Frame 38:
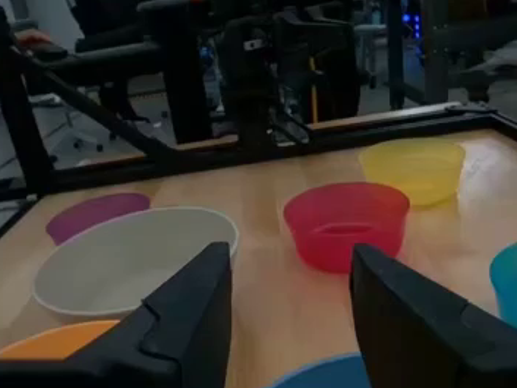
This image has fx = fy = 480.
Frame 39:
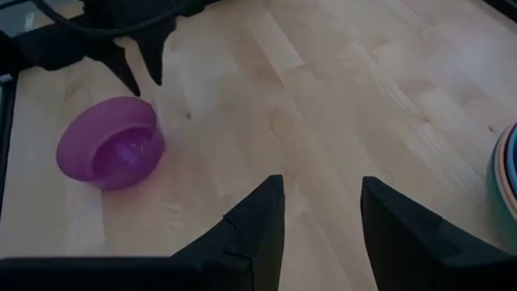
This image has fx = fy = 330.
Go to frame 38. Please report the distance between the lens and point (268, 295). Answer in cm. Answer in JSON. {"estimate_cm": 42.7}
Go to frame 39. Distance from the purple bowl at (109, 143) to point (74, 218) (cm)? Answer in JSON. {"estimate_cm": 10.1}
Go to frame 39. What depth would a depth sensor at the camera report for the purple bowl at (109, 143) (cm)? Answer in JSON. {"estimate_cm": 45.5}
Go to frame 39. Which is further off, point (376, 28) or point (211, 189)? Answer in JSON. {"estimate": "point (376, 28)"}
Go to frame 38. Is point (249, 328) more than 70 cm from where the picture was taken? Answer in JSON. {"estimate": false}
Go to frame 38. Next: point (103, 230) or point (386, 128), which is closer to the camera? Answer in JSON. {"estimate": "point (103, 230)"}
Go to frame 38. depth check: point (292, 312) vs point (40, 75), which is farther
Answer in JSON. {"estimate": "point (40, 75)"}
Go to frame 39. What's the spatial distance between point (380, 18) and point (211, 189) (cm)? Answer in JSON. {"estimate_cm": 37.0}
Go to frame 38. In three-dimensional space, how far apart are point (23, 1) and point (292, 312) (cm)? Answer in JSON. {"estimate_cm": 443.9}
